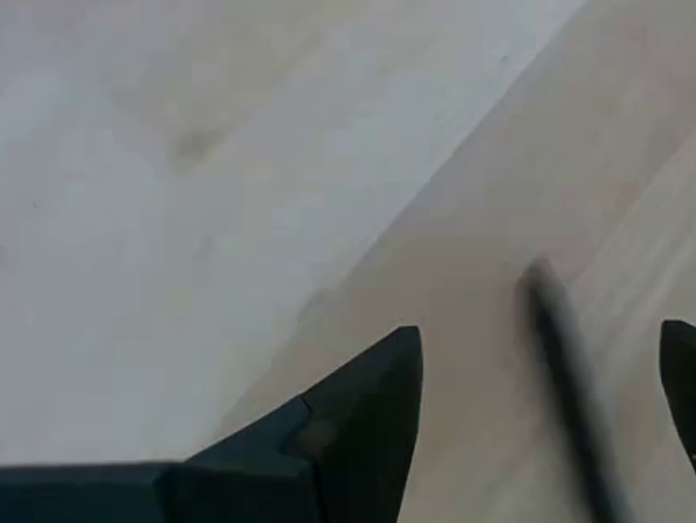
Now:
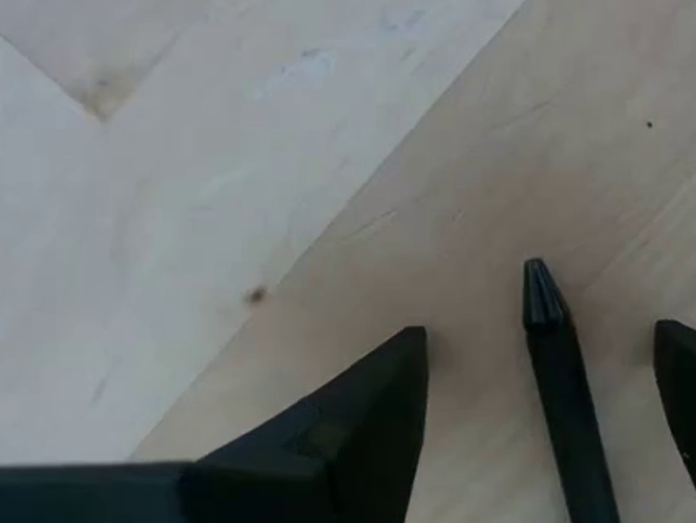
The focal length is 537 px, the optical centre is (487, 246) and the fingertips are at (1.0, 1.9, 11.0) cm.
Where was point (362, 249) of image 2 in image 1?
[398, 260]
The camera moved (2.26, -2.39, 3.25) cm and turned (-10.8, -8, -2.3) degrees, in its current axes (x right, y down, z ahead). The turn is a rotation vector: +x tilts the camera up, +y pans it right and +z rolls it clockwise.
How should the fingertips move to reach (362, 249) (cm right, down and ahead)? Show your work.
In image 1: (398, 260)
Lens distortion: small
Corrected for the turn = (398, 260) rotated by (10.8, 8, 2.3) degrees = (475, 156)
Shift in x = 475 - 362 = 113 px
Pixels from centre = 475 - 487 = -12 px
Depth = (focal length * move right - pixels from centre * move ahead) / shift = (537 * 2.26 - (-12) * 3.25) / 113 = (1213.62 - (-39)) / 113 = 1252.62 / 113 = 11.1 cm
Right of the camera = (x - centre x) * depth / focal length = (362 - 487) * 11.1 / 537 = -2.6 cm
Down from the camera = (y - centre y) * depth / focal length = (249 - 246) * 11.1 / 537 = 0.1 cm
Offset = (right, down, depth) - fingertips = (-2.6, 0.1, 11.1) - (1.0, 1.9, 11.0) = (-3.6, -1.8, 0.1) cm
Would the fingertips close on that exact spot? maybe
